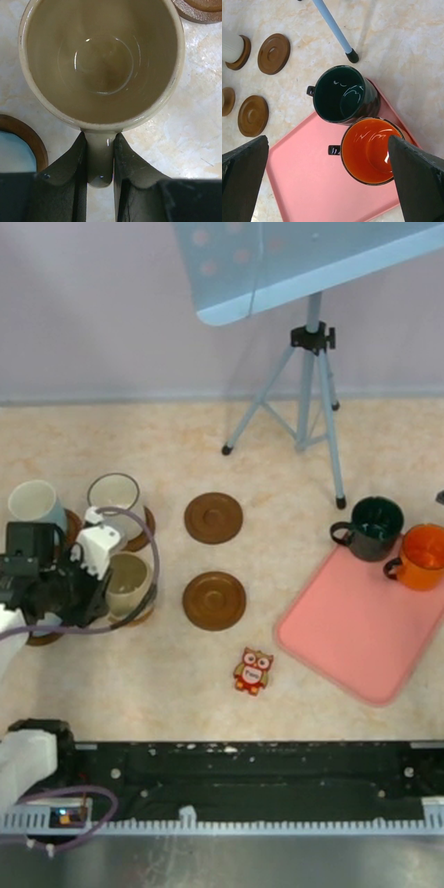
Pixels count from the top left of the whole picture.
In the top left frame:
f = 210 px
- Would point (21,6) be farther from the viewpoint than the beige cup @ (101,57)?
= Yes
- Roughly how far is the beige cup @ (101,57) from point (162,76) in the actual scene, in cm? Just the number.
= 5.6
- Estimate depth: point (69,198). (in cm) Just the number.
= 6.7
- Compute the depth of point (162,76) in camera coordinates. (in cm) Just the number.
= 11.5
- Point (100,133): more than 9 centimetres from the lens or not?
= Yes
